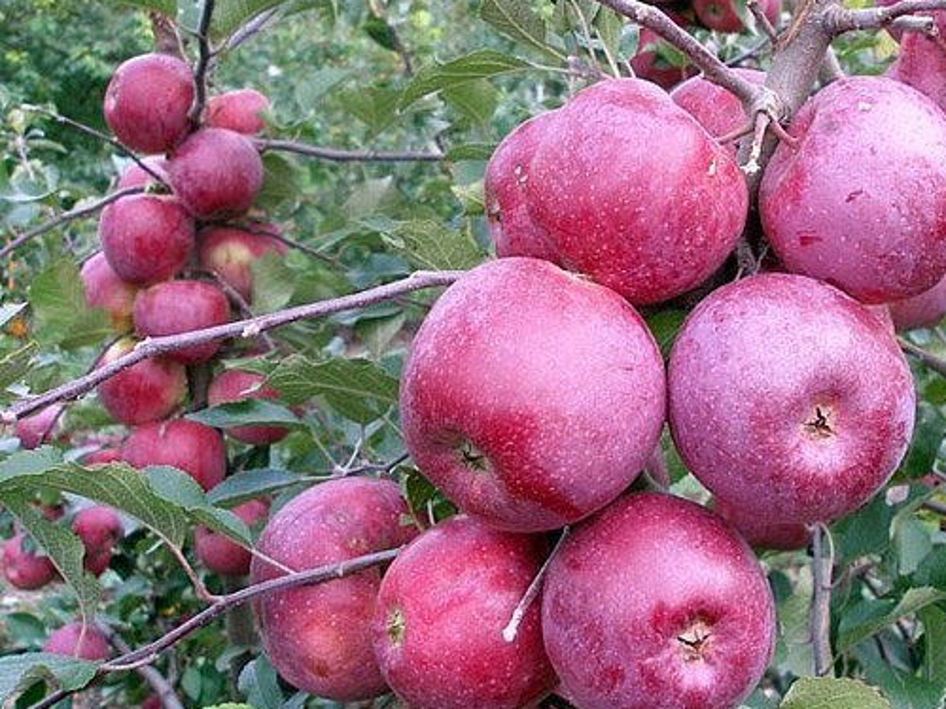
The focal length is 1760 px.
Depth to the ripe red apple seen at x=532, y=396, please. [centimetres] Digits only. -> 51.1
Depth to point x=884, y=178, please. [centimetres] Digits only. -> 52.7
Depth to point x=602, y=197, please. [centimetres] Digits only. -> 52.2
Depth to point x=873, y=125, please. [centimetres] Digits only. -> 53.3
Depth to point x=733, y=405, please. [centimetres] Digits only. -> 51.7
